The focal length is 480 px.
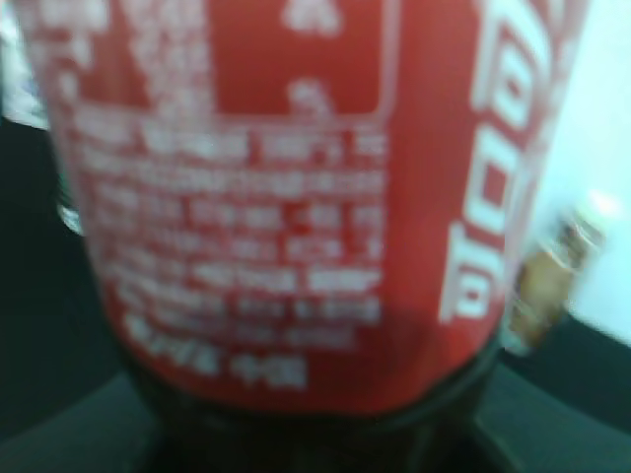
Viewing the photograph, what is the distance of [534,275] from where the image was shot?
0.508 meters

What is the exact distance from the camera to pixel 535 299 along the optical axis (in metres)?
0.507

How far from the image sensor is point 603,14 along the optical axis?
402 mm

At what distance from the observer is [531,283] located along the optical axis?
0.508 m

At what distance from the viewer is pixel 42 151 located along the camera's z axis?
522mm

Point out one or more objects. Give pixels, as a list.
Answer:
- cola (275, 196)

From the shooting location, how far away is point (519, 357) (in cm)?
46.5
